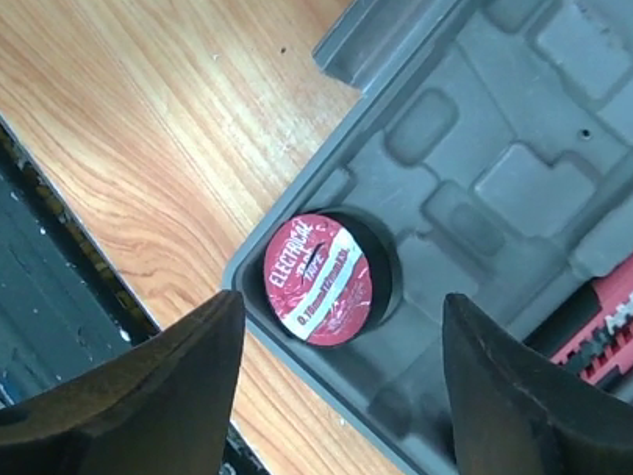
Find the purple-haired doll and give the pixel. Purple-haired doll not visible
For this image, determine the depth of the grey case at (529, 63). Approx. 17.1 cm
